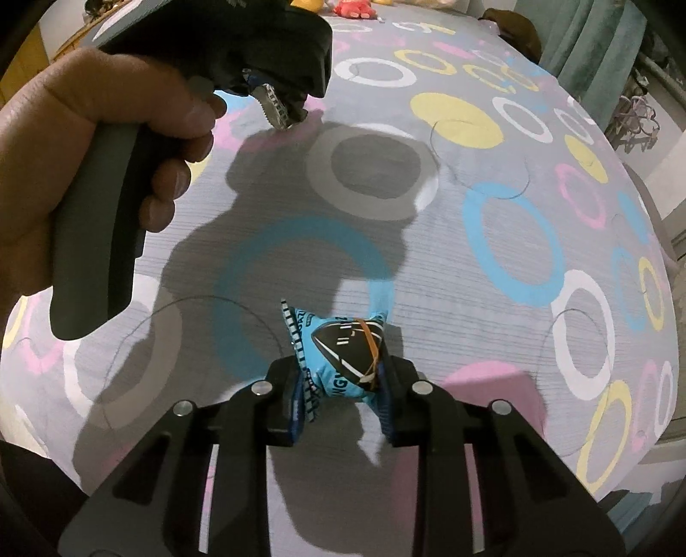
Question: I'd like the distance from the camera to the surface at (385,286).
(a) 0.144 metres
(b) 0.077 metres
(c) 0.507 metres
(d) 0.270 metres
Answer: (a) 0.144 metres

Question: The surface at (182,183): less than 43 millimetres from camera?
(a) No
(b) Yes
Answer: (a) No

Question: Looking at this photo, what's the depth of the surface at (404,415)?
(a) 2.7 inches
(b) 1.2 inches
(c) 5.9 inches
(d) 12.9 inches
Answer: (a) 2.7 inches

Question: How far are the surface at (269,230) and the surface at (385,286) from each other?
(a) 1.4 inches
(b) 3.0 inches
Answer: (b) 3.0 inches

